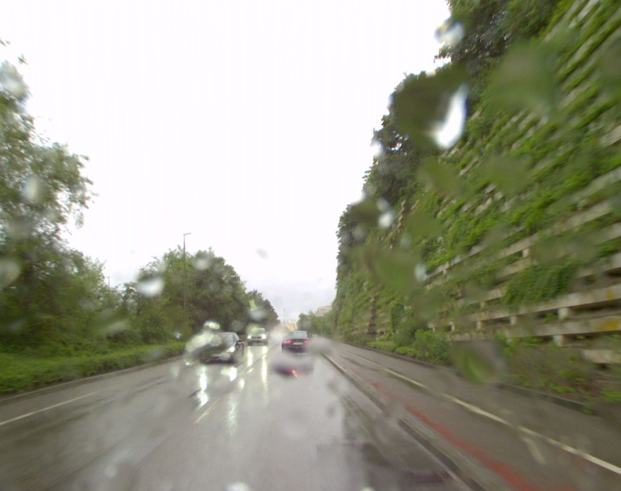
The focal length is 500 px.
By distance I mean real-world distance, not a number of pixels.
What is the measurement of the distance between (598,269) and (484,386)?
3139 millimetres

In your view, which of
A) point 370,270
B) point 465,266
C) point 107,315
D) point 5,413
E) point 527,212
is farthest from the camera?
point 370,270

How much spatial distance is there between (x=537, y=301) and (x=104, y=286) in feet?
62.6

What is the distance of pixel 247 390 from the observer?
1177cm

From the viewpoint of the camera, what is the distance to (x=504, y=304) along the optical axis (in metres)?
13.8

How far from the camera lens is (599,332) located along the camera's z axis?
9984mm

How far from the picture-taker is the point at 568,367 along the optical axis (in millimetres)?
10030

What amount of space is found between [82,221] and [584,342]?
15.4m

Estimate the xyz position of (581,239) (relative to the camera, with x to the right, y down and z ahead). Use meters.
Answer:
(5.52, -0.04, 10.83)

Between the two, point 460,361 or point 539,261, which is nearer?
point 539,261

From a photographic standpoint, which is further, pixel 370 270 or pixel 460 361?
pixel 370 270

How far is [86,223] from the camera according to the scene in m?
17.4

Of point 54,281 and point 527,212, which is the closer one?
point 527,212

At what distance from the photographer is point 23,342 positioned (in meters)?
13.8

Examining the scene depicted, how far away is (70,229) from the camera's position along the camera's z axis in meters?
15.7

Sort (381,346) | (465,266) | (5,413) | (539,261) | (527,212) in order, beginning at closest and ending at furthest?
(5,413)
(539,261)
(527,212)
(465,266)
(381,346)

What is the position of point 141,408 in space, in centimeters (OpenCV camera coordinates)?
(-322, 304, 902)

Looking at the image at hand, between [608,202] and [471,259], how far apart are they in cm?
680

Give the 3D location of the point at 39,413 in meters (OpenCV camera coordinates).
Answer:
(-4.95, 3.01, 8.57)

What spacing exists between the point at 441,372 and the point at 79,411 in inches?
367

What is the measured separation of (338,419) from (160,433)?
2813 millimetres

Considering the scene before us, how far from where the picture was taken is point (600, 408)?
707cm

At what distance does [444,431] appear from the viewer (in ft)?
20.5
